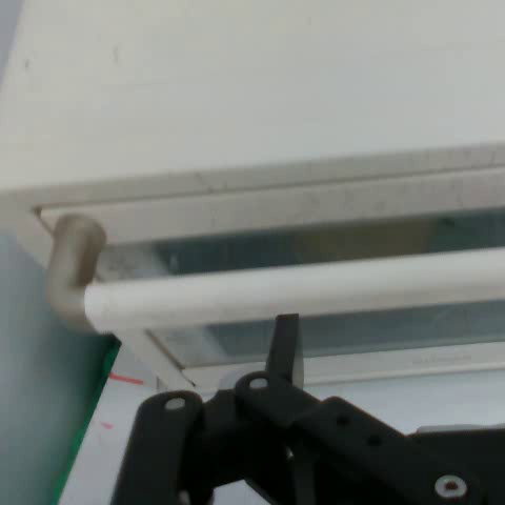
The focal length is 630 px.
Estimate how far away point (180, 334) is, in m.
0.427
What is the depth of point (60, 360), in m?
0.653
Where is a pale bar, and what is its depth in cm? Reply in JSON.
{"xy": [400, 282], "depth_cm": 26.3}
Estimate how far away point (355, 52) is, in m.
0.294
